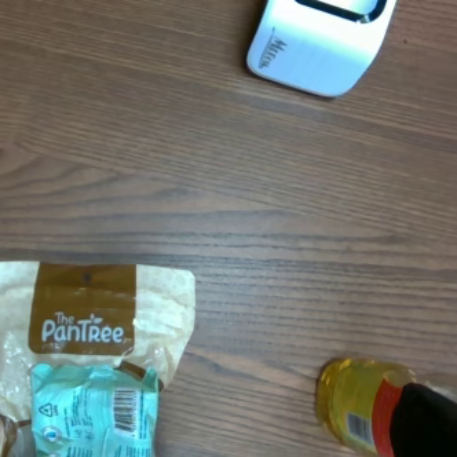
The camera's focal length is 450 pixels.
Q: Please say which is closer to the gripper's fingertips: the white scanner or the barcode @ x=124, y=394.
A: the barcode
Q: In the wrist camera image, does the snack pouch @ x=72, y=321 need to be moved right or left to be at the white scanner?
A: right
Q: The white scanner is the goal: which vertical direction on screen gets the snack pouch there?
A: up
